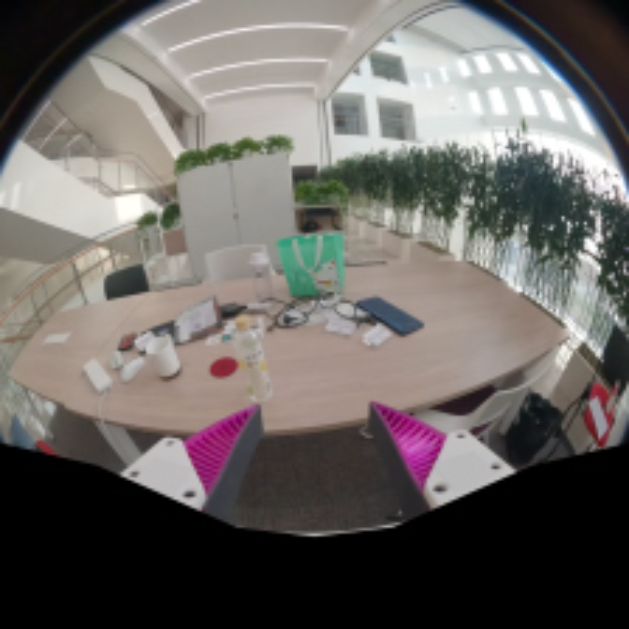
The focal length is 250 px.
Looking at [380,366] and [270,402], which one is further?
[380,366]

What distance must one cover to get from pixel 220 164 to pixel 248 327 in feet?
10.33

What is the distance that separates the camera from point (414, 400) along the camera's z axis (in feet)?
1.73

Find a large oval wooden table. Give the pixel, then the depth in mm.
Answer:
[310,380], 626 mm

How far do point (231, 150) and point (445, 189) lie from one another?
9.407 ft

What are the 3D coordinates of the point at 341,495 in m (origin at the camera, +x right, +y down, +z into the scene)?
(0.137, 0.937, 0.996)

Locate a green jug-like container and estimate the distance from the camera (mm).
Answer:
[310,265], 1005 mm

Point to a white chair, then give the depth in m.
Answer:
(495, 411), 0.389 m

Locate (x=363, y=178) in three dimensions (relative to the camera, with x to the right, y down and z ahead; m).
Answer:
(0.972, -2.673, 4.280)

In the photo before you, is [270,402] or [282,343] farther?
[282,343]

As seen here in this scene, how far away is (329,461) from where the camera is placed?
1.19m

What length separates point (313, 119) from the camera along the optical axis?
18.834 ft

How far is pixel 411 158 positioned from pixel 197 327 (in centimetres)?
362.8

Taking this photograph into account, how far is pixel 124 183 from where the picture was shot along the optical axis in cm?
383.5

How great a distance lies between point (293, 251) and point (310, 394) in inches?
24.28

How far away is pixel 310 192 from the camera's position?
3117 millimetres

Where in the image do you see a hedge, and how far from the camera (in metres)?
(492, 192), 1.842 metres

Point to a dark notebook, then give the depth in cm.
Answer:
(391, 315), 86.5 cm

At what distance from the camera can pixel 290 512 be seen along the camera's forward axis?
918 mm

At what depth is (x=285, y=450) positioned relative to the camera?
50.27 inches

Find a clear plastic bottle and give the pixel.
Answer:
(256, 360)

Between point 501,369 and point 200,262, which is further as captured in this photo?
point 200,262

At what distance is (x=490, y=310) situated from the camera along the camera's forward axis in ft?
2.81
